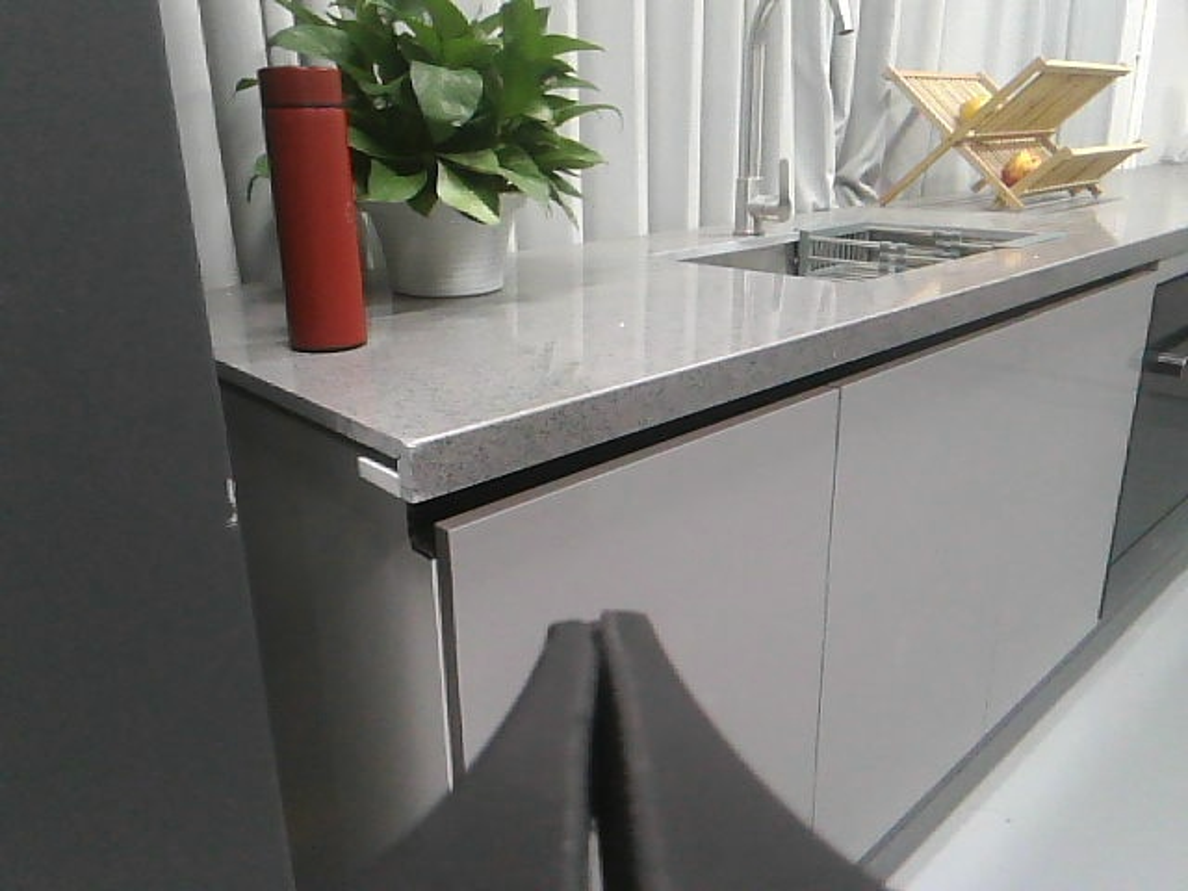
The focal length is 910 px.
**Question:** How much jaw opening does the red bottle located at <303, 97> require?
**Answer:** 6.2 cm

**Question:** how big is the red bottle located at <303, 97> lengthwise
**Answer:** 22.8 cm

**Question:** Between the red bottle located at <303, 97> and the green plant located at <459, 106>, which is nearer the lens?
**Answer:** The red bottle

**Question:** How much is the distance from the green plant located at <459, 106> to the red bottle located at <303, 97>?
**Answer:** 18.8 cm

